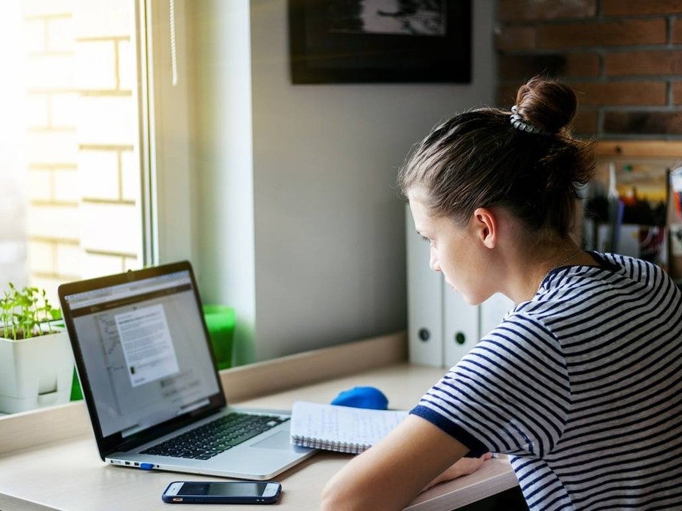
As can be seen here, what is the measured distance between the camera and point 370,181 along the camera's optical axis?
2446 millimetres

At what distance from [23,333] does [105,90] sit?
52cm

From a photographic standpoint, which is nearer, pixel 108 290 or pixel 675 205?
pixel 108 290

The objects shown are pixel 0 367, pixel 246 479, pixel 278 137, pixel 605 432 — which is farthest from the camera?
pixel 278 137

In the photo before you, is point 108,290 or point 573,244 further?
point 108,290

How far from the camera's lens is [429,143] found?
1416mm

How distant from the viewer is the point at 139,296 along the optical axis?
5.91 feet

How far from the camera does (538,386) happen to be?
1171mm

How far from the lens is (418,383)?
7.27 feet

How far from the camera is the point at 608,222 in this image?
2.45 metres

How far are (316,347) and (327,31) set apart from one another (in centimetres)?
71

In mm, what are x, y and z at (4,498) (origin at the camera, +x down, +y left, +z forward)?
(355, 491, 1499)

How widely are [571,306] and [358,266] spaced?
1.24 meters

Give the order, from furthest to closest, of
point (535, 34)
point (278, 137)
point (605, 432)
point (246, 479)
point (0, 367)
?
point (535, 34)
point (278, 137)
point (0, 367)
point (246, 479)
point (605, 432)

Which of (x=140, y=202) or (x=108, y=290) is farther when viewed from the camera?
(x=140, y=202)

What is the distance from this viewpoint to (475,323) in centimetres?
231

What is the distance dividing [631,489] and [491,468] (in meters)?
0.39

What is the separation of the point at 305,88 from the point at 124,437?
924 millimetres

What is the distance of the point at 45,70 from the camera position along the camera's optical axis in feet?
6.45

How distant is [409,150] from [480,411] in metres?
1.40

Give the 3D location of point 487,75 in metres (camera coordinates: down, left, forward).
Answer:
(-0.48, -0.39, 2.69)

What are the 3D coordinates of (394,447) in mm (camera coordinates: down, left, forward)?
(229, -64, 1217)

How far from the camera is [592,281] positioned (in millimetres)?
1257
